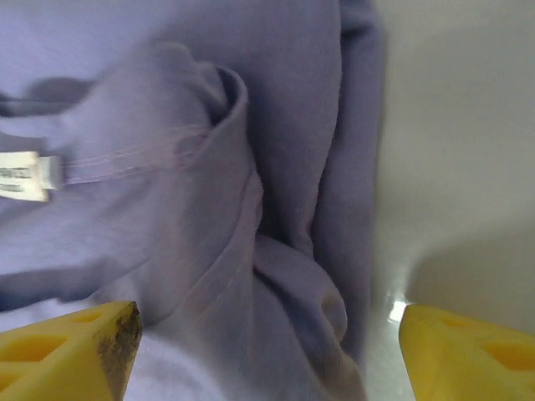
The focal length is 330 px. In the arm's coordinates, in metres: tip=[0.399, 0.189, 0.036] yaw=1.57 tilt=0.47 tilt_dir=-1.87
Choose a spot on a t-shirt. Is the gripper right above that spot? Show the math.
T-shirt: at (276, 276)
Where the gripper would land: (270, 317)
Offset right in the image ≈ 0.001 m
Offset up in the image ≈ 0.013 m
Image right, in the arm's axes = (cos(yaw), sin(yaw)) = (cos(1.57), sin(1.57)) = (0.001, 1.000)
Image up, in the arm's axes = (-sin(yaw), cos(yaw)) = (-1.000, 0.001)
Move = offset right · image right + offset up · image up = 0.001 · (0.001, 1.000) + 0.013 · (-1.000, 0.001) = (-0.013, 0.001) m
Target = tip + move = (0.399, 0.189) + (-0.013, 0.001) = (0.386, 0.190) m
Length of the move = √((-0.013)² + 0.001²) = 0.013 m
Lined up (within 0.02 m)? 0.013 < 0.02, so yes
